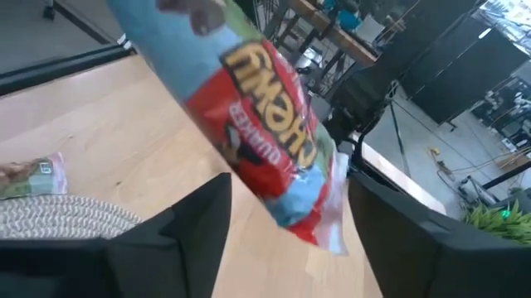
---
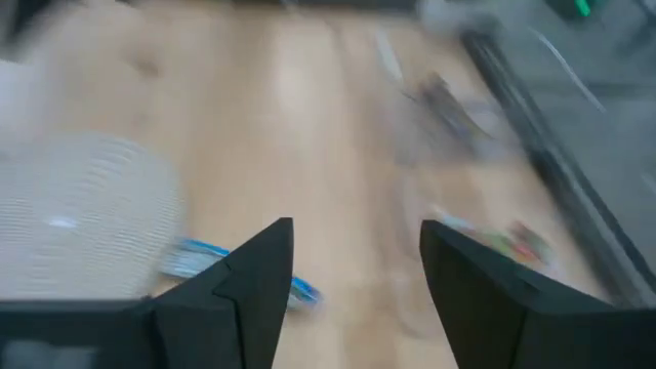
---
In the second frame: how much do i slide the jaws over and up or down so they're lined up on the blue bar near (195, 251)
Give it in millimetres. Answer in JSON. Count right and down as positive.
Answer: {"right_mm": -121, "down_mm": 94}
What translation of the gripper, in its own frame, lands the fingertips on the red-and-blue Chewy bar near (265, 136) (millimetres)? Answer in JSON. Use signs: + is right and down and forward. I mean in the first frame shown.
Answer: {"right_mm": -10, "down_mm": -37, "forward_mm": -39}
